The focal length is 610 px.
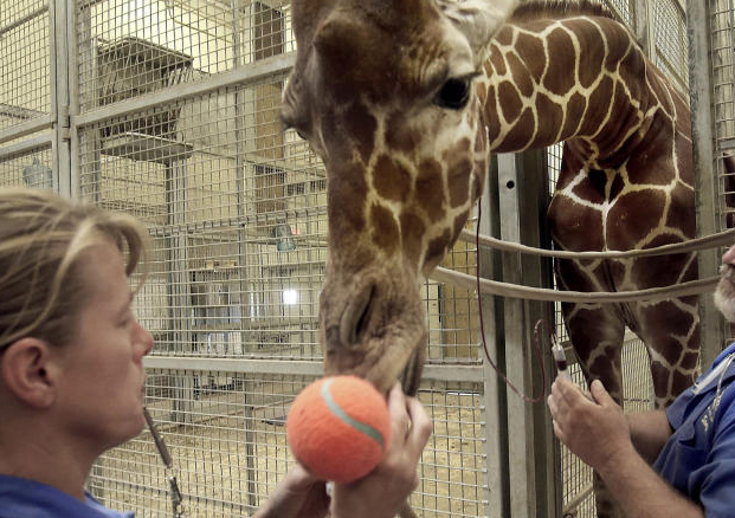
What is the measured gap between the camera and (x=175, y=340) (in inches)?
115

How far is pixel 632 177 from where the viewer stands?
80.3 inches

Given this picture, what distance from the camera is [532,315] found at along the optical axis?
1.94m

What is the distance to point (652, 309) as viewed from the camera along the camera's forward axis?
2.01 metres

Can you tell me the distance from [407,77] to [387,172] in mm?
191

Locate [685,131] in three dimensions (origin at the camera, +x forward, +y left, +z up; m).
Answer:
(2.18, -1.12, 0.45)

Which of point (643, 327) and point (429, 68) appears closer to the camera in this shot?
point (429, 68)

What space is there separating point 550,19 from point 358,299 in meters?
1.35

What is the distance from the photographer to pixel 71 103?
2.94 metres

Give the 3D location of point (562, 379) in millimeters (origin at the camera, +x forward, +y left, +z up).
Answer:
(1134, -363, -223)

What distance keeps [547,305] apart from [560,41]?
2.74 ft

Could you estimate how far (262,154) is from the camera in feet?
12.9

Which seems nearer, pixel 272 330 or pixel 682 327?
pixel 682 327

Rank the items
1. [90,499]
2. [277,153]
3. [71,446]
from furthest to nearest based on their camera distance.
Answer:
[277,153] → [90,499] → [71,446]

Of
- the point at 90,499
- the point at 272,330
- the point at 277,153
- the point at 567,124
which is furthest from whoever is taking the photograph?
the point at 277,153

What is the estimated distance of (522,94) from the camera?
1807 mm

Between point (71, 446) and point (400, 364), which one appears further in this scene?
point (400, 364)

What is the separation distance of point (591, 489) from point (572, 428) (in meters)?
1.81

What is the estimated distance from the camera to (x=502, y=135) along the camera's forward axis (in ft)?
5.72

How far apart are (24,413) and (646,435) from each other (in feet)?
4.03

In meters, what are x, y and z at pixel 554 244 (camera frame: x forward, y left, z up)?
(2.11, -0.64, 0.05)

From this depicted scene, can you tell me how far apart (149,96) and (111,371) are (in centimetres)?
221

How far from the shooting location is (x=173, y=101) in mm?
2600
